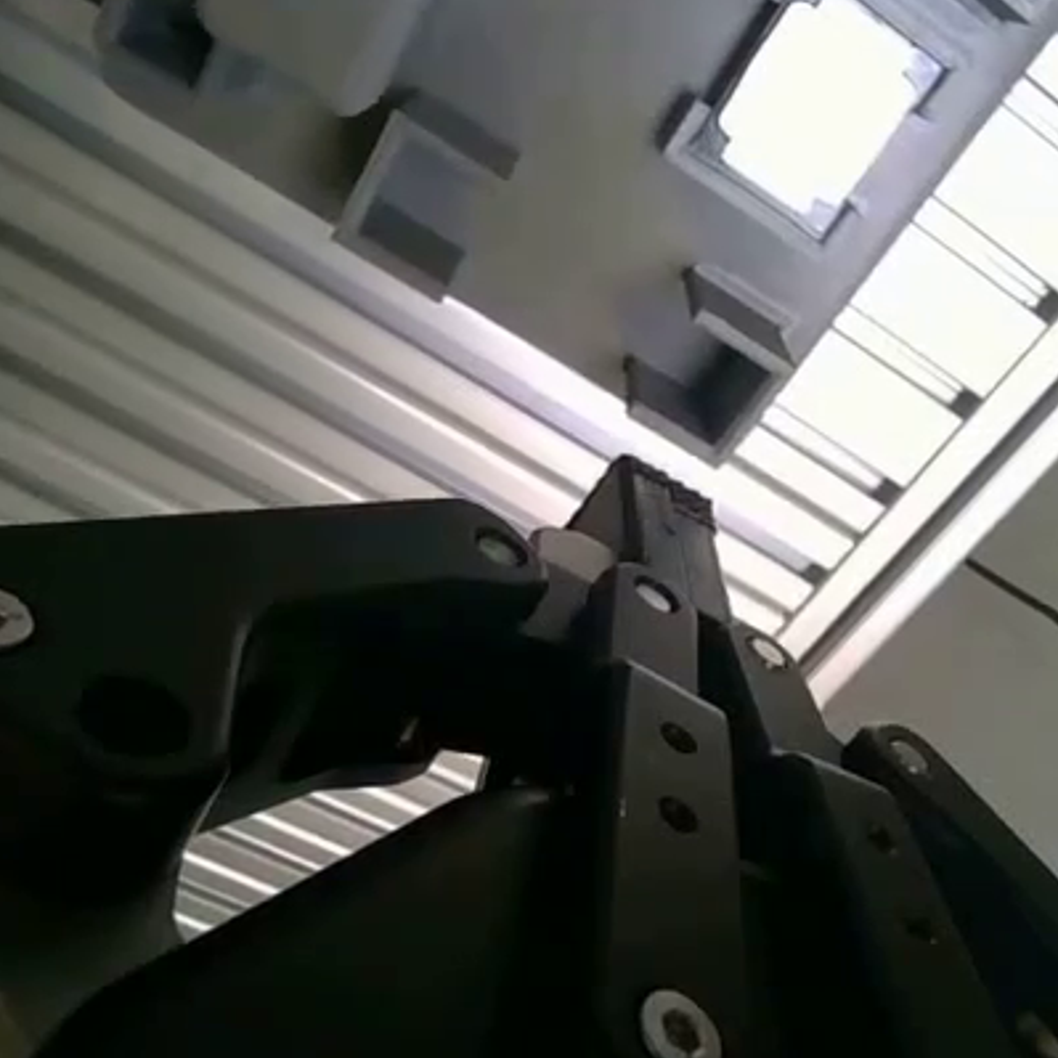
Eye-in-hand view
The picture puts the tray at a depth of 287 mm.
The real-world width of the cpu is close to 42 mm.
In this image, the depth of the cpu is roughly 278 mm.
